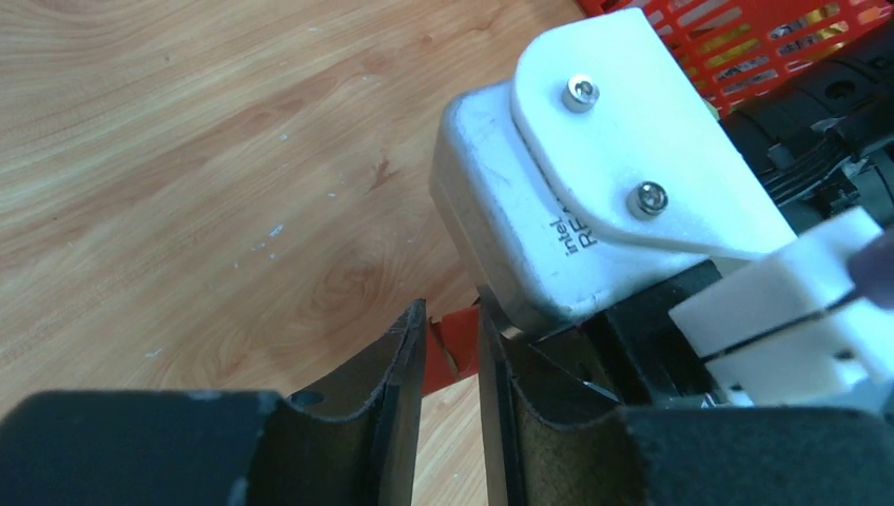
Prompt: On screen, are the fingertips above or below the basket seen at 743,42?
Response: In the shot, the fingertips are below the basket seen at 743,42.

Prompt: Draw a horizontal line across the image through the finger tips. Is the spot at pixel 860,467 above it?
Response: No.

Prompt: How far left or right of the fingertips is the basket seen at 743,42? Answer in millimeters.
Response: The side offset from the fingertips to the basket seen at 743,42 works out to 233 mm right.

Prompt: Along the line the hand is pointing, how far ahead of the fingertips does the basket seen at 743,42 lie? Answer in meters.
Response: To be level with the basket seen at 743,42, the gripper must still advance 0.283 m.

